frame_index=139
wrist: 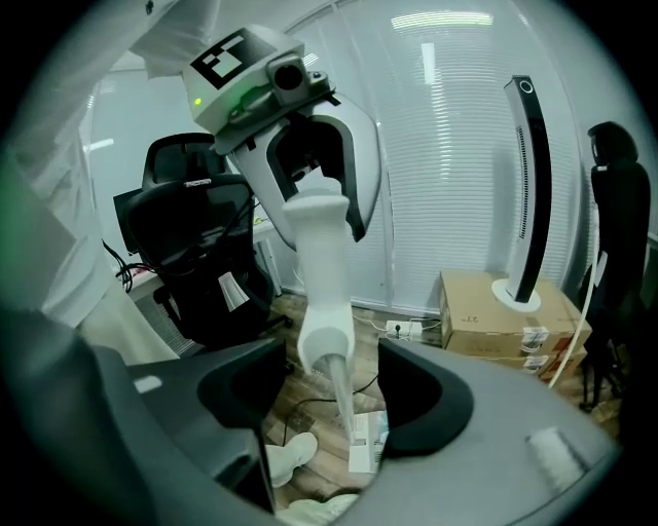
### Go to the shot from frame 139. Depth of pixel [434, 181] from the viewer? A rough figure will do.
647 mm

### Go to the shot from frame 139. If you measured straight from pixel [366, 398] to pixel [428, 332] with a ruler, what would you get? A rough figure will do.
544 mm

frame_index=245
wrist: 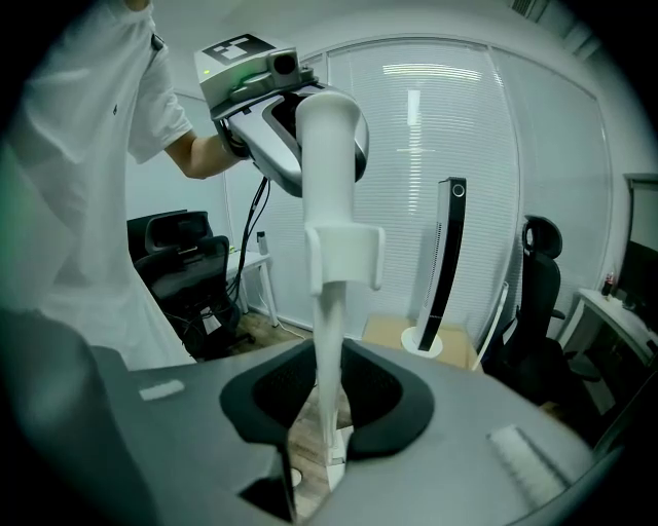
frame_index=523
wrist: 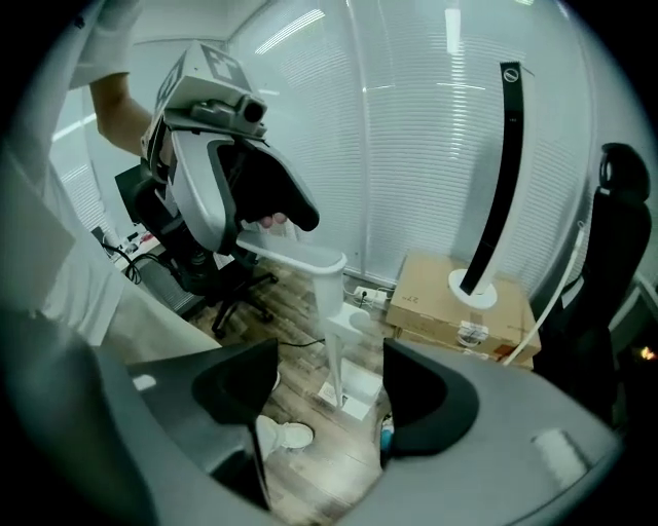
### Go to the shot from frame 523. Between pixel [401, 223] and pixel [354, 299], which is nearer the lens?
Pixel [401, 223]

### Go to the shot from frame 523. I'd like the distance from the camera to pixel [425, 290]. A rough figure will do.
601 mm

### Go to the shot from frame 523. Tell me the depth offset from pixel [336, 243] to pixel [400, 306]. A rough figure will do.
-665 mm

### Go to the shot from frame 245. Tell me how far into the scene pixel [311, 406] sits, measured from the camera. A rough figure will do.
778 mm

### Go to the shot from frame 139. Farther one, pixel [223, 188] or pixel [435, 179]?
Pixel [435, 179]

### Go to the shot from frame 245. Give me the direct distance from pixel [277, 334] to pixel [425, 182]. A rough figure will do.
1687 mm

